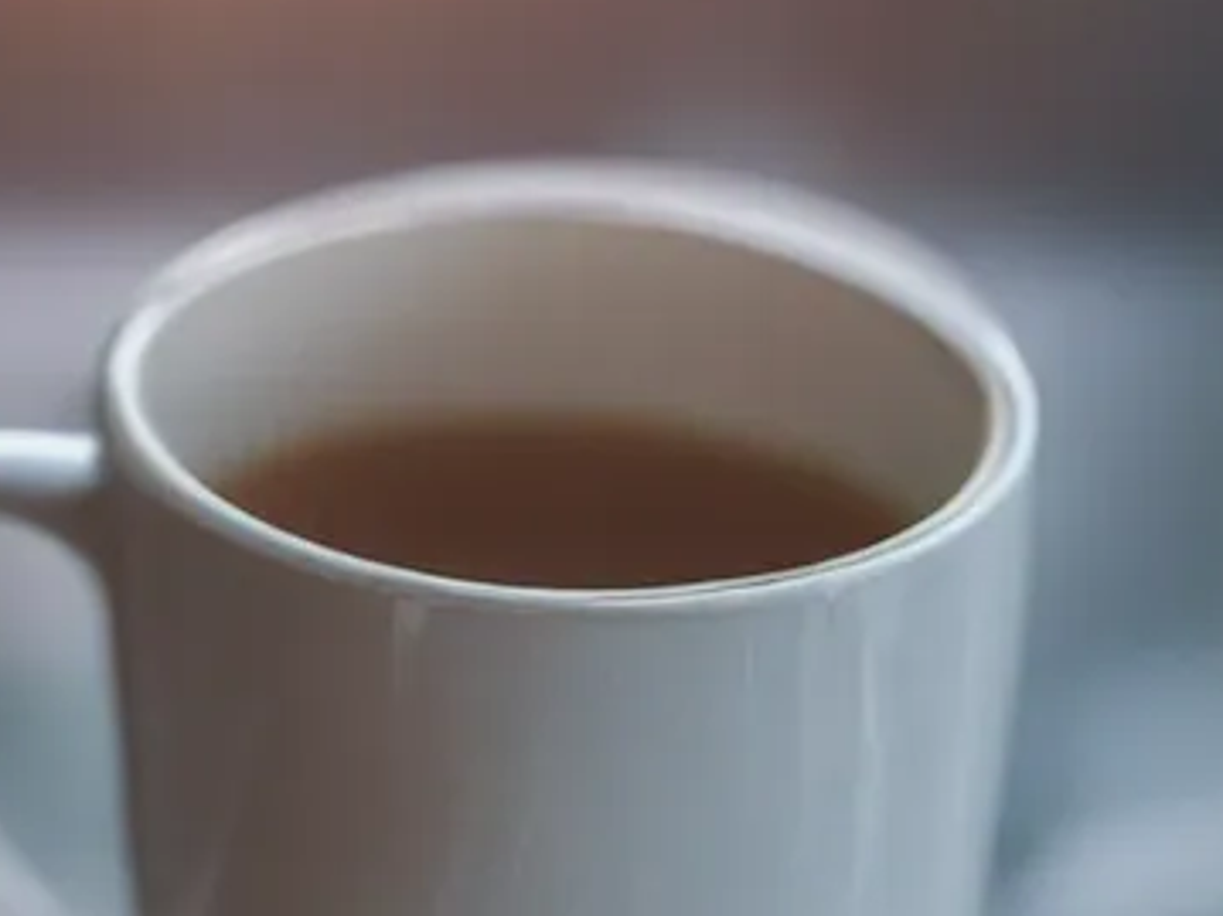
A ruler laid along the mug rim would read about 84 mm.
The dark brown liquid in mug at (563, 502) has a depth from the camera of 445 mm.
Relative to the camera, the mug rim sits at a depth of 446 mm.
